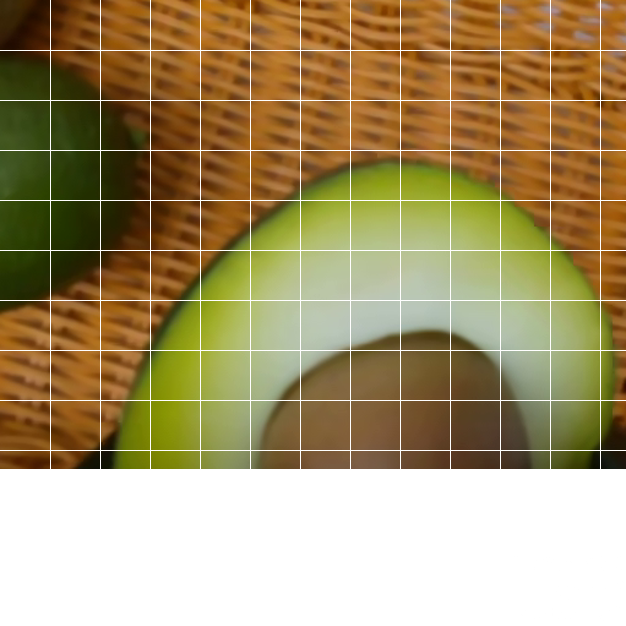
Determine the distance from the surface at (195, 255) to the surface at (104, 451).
8.6 cm
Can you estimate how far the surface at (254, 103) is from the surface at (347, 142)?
2.7 cm
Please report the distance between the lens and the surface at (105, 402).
19.1 cm
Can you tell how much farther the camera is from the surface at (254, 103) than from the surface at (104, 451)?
8.6 cm
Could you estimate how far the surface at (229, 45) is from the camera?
20.1 cm
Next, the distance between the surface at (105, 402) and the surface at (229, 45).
9.9 cm
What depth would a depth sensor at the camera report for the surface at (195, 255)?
19.5 cm
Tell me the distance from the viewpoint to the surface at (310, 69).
19.9 cm
